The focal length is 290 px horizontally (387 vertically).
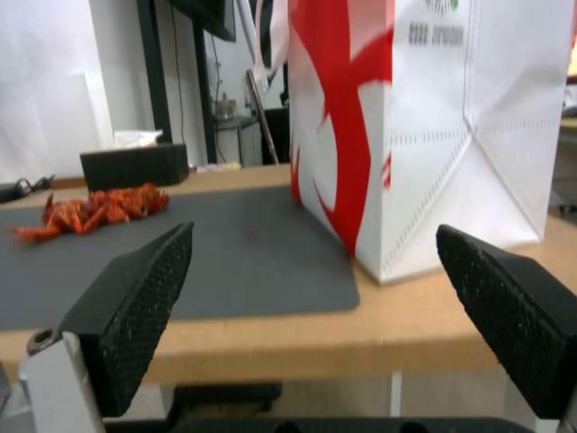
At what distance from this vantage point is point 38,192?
2.615 feet

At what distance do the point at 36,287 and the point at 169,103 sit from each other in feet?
2.90

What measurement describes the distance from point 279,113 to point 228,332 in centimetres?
265.1

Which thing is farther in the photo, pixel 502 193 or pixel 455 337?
pixel 502 193

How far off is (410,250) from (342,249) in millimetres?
85

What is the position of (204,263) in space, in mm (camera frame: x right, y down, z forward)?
(-98, 38, 334)

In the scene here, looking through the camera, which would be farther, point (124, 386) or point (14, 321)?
point (14, 321)

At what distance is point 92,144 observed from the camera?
827 millimetres

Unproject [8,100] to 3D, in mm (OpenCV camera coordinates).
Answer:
(-807, -257, 824)

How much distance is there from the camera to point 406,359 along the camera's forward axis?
0.673 feet

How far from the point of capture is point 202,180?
2.497ft

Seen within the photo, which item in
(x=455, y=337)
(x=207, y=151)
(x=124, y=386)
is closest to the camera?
(x=124, y=386)

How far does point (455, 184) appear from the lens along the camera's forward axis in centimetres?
26.4

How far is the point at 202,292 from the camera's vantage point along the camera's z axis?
0.28 metres

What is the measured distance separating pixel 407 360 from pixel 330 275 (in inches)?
3.89

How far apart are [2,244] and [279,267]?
45.7 centimetres

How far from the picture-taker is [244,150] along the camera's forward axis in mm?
2079

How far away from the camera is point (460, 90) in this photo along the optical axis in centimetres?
24.9

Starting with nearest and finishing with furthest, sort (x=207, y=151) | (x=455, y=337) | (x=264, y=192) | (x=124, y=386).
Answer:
(x=124, y=386)
(x=455, y=337)
(x=264, y=192)
(x=207, y=151)

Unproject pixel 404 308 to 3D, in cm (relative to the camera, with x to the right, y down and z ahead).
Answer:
(9.1, 5.3, 23.3)

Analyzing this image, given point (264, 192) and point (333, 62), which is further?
point (264, 192)

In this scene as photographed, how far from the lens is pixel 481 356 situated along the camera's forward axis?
0.662ft

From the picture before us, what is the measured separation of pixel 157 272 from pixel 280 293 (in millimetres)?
183
